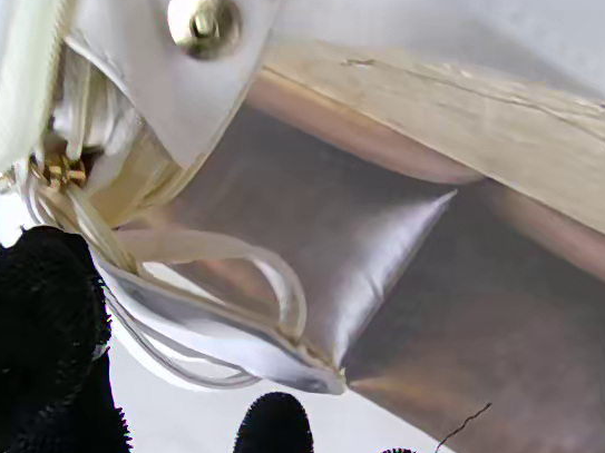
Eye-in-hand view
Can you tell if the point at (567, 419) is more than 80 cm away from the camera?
no

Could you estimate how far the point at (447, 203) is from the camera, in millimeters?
560 mm

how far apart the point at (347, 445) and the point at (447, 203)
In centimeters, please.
23.2 cm

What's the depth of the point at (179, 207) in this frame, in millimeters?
610 mm

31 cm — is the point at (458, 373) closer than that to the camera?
no

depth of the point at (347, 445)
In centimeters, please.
51.4 cm

